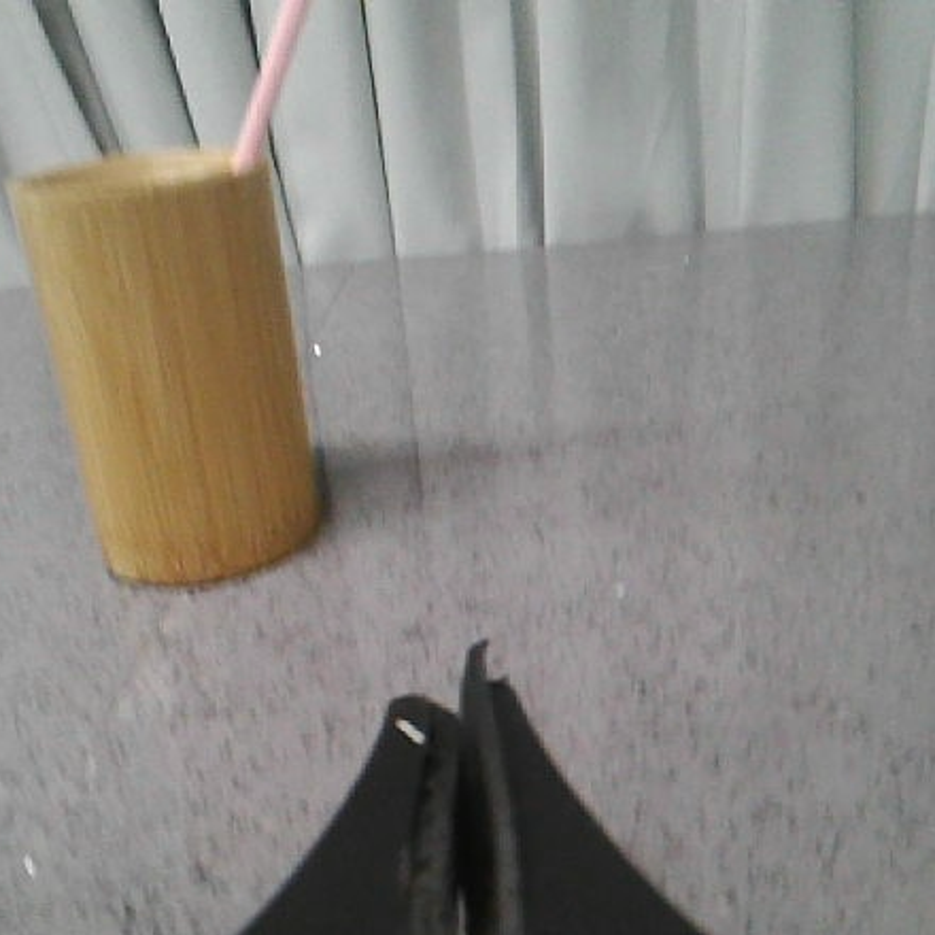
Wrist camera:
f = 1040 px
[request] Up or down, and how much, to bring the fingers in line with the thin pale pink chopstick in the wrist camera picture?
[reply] up: 77 mm
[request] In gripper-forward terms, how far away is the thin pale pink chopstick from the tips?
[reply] around 255 mm
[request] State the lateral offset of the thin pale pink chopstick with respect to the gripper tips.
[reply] left: 55 mm
